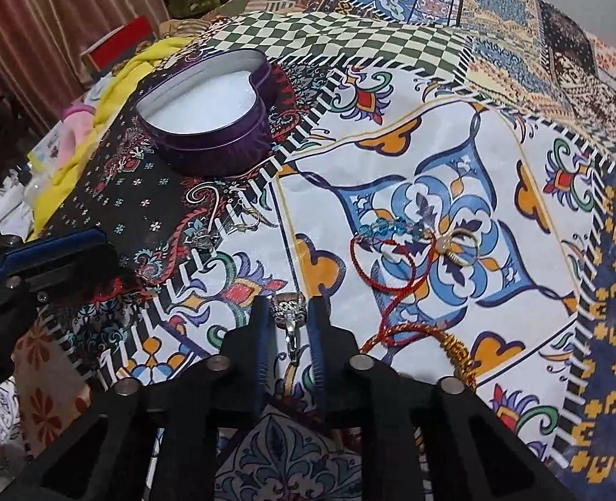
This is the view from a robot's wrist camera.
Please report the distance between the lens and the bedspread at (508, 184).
Its depth is about 5.3 inches.
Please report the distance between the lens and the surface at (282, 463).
Its depth is about 3.7 inches.
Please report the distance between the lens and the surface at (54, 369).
Its depth is about 4.3 inches.
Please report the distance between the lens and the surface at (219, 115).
Its depth is about 6.2 inches.
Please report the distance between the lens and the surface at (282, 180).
Its depth is about 6.2 inches.
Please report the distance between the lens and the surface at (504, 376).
Its depth is about 4.1 inches.
